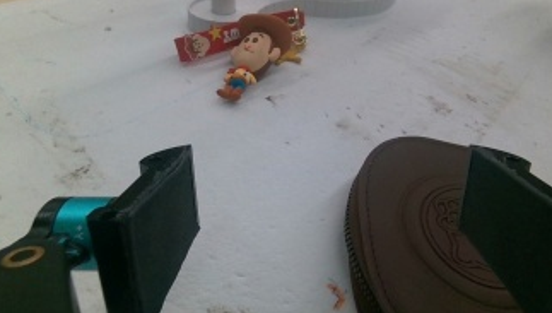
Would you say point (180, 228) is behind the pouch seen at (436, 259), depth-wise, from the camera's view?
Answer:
No
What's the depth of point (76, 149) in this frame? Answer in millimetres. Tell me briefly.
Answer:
In this image, the depth of point (76, 149) is roughly 202 mm.
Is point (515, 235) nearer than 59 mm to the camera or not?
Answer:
No
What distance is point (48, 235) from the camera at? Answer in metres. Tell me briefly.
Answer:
Looking through the camera, point (48, 235) is about 0.078 m away.
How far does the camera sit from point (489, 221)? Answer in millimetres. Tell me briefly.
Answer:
The camera is separated from point (489, 221) by 89 mm.
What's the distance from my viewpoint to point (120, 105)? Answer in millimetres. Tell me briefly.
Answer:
The z-distance from the camera to point (120, 105) is 231 mm.
